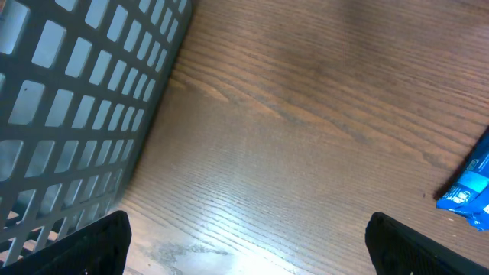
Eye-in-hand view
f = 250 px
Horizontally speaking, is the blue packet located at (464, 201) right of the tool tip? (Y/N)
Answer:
Y.
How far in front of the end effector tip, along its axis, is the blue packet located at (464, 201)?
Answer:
14.0 cm.
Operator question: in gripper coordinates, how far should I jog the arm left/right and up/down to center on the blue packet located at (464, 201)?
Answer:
Right by 23.8 cm, down by 10.7 cm.
